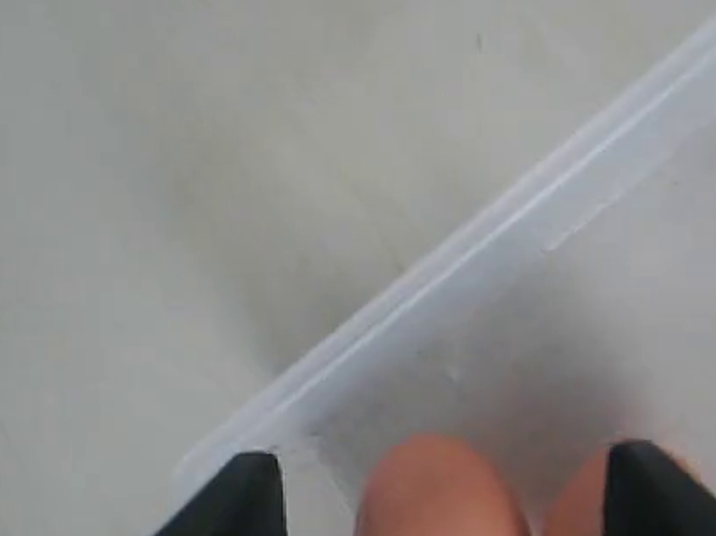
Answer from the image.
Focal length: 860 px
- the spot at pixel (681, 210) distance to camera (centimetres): 21.9
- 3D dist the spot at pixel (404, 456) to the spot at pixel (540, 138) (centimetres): 9.3
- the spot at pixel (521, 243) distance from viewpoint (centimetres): 23.3
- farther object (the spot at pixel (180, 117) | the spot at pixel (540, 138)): spot at pixel (180, 117)
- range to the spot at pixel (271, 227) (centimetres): 25.9
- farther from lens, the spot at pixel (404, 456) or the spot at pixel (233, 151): spot at pixel (233, 151)
